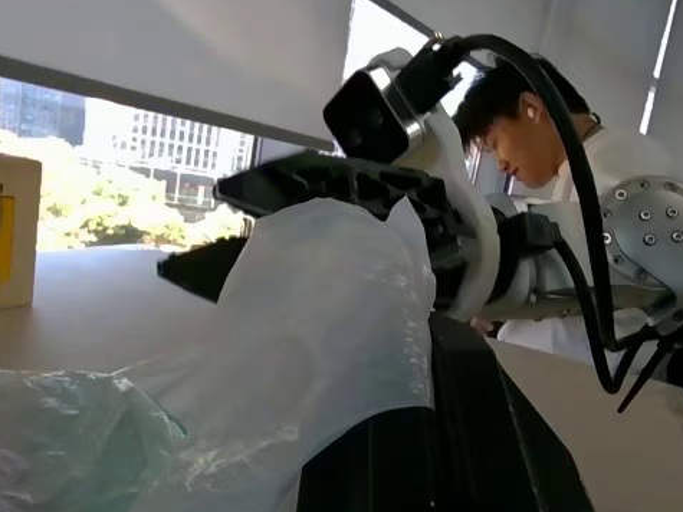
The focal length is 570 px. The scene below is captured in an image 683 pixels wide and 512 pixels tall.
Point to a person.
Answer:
(528, 127)

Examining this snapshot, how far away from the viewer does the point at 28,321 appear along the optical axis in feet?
1.548

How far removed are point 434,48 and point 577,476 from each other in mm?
193

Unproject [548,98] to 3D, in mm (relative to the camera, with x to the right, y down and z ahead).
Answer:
(65, -50, 181)

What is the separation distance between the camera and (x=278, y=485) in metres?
0.064

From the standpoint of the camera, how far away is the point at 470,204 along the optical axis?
22.0 centimetres

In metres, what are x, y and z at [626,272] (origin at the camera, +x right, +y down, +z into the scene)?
(0.131, 0.008, 0.257)

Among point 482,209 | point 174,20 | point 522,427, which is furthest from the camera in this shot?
point 174,20

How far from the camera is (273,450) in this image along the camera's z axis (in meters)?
0.066

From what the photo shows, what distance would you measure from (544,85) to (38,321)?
0.449 m

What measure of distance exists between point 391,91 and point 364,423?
18.3 centimetres

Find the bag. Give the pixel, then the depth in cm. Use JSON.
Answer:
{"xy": [327, 343], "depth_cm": 7.7}

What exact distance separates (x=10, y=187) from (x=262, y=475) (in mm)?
515

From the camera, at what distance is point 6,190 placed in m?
0.490

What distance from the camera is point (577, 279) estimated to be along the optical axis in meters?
0.237

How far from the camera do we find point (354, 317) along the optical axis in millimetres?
79

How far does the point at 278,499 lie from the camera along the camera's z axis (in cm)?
6.3

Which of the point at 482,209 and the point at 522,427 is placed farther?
the point at 482,209

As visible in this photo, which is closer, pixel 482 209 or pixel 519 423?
pixel 519 423
